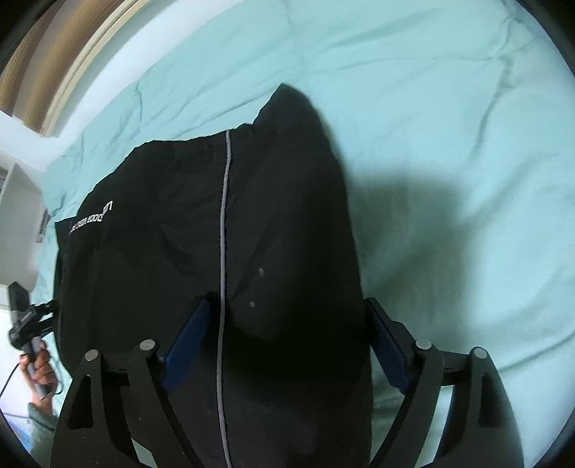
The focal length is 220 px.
Q1. depth of the spot at (403, 347)
Give it in cm.
A1. 7.3 cm

Q2. depth of the spot at (196, 165)
Give it in cm.
A2. 20.3 cm

Q3. depth of the spot at (240, 85)
Give it in cm.
A3. 28.0 cm

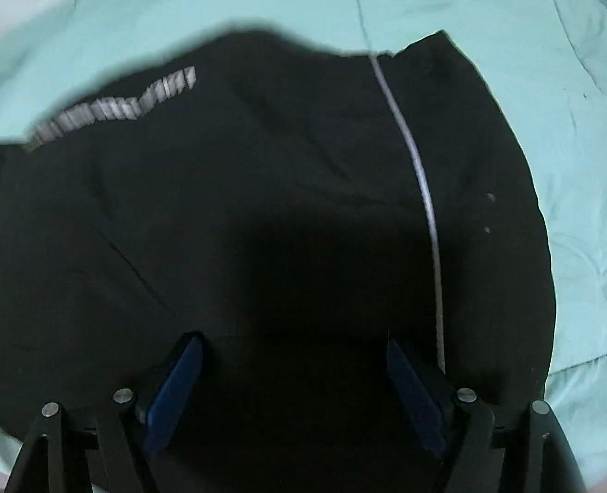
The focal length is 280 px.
Q4. depth of the spot at (289, 314)
Give it in cm.
A4. 12.2 cm

Q5. depth of the spot at (326, 335)
Give it in cm.
A5. 11.9 cm

Q6. depth of the spot at (173, 215)
Give it in cm.
A6. 13.6 cm

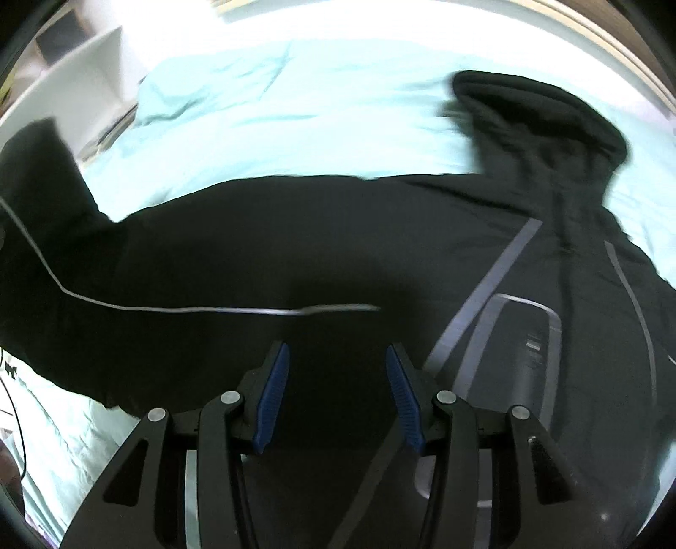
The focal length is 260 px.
Q7. depth of the spot at (433, 85)
Give it in cm.
A7. 31.1 cm

Q8. depth of the spot at (236, 410)
Give it in cm.
A8. 7.0 cm

Q9. depth of the spot at (312, 369)
Give it in cm.
A9. 16.2 cm

